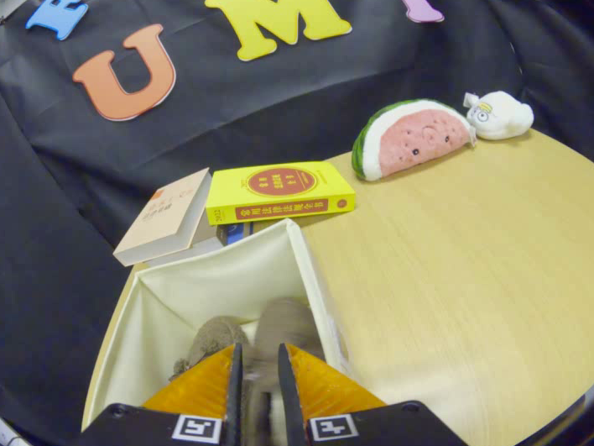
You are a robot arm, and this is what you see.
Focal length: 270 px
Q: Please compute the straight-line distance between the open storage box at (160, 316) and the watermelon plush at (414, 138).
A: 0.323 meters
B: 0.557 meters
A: B
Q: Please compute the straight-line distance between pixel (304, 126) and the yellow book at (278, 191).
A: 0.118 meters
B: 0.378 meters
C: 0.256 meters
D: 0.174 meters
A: B
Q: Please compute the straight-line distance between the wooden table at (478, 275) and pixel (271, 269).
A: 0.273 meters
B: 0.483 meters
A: A
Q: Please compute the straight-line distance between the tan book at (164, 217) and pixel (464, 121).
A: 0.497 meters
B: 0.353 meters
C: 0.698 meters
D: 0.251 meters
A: C
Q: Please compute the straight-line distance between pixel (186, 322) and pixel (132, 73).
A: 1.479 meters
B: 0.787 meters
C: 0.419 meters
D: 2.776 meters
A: B
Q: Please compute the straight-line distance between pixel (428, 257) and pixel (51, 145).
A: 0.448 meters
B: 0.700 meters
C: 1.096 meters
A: C
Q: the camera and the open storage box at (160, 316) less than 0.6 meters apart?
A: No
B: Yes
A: B
